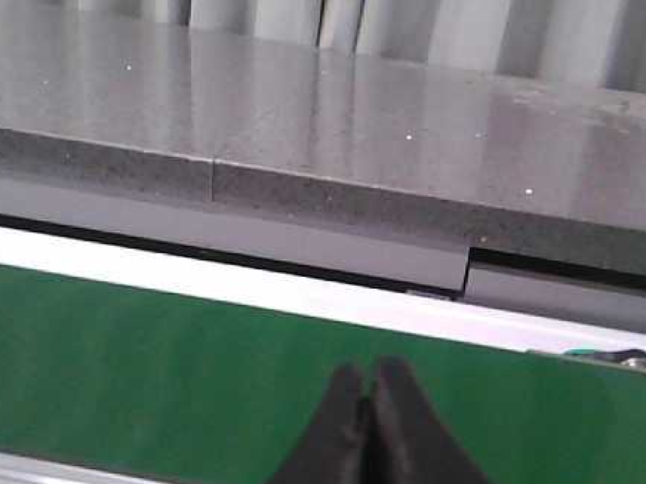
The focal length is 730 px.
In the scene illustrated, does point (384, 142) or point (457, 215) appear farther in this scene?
point (384, 142)

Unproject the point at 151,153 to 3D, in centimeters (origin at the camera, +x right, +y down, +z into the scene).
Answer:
(-14.1, -7.3, 60.9)

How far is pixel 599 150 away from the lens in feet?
2.52

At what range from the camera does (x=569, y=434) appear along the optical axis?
0.36 meters

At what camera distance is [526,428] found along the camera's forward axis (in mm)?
365

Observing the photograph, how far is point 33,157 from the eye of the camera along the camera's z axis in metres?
0.63

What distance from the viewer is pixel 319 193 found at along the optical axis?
59.7 cm

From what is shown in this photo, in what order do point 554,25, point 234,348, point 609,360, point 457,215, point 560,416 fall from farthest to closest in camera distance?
point 554,25, point 457,215, point 609,360, point 234,348, point 560,416

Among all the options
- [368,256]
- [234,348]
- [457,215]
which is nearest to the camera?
[234,348]

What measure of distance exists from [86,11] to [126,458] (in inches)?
40.26

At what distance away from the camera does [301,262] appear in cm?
64.1

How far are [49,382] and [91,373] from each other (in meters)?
0.02

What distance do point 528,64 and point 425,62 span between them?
0.555ft

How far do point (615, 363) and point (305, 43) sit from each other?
0.85 metres

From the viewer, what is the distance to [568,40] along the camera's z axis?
3.630 ft

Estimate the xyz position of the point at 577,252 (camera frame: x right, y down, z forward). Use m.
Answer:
(0.204, 0.008, 0.576)

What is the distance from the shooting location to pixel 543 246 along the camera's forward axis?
22.82 inches

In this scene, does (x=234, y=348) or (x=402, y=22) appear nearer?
(x=234, y=348)

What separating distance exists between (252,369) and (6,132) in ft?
1.19

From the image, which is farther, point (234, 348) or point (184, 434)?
point (234, 348)

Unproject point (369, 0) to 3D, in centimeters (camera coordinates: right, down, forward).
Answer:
(7.2, -37.1, 111.1)

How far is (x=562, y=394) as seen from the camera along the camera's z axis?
39.3 centimetres

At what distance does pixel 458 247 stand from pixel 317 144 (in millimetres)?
166
